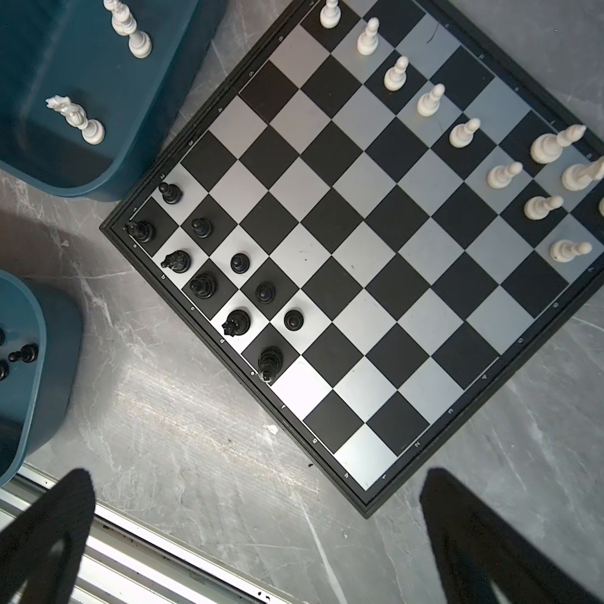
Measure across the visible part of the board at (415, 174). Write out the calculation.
Real size ≈ 31.6 cm
Edge pixels: (226, 365), (521, 69)
Apparent size = √((521 - 226)² + (365 - 69)²) = 418 px
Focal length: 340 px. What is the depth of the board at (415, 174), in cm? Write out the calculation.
Distance = focal length × real size / apparent size = 340 × 31.6 / 418 = 25.7 cm
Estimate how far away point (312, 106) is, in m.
0.275
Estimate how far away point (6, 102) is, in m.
0.306
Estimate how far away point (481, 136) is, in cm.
26.2
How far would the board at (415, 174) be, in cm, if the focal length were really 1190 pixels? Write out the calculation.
Distance = focal length × real size / apparent size = 1190 × 31.6 / 418 = 90.0 cm
